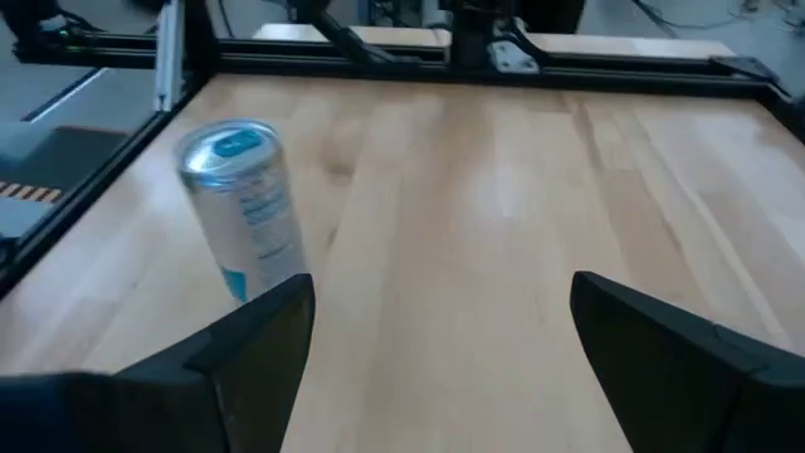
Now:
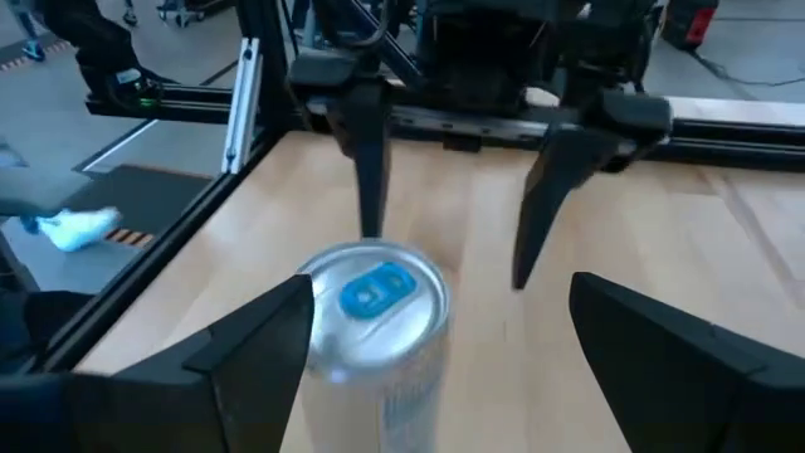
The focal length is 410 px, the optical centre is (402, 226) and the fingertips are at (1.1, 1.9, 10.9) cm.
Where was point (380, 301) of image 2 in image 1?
[237, 147]
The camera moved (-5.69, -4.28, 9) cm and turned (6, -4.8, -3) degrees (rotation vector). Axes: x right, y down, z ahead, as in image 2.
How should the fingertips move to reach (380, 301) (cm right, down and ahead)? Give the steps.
Same point in image 1: (237, 147)
Lens distortion: small
Without the rotation = (237, 147) rotated by (-6, 4.8, 3) degrees = (281, 185)
Disparity in y = 185 - 301 = -116 px
Pixels from centre = 185 - 226 = -41 px
Depth = (focal length * move down - pixels from centre * move ahead) / disparity = (410 * (-4.28) - (-41) * 9) / (-116) = (-1754.8 - (-369)) / (-116) = -1385.8 / (-116) = 11.9 cm
Right of the camera = (x - centre x) * depth / focal length = (380 - 402) * 11.9 / 410 = -0.6 cm
Down from the camera = (y - centre y) * depth / focal length = (301 - 226) * 11.9 / 410 = 2.2 cm
Offset = (right, down, depth) - fingertips = (-0.6, 2.2, 11.9) - (1.1, 1.9, 10.9) = (-1.7, 0.3, 1.0) cm
Between the fingers? maybe
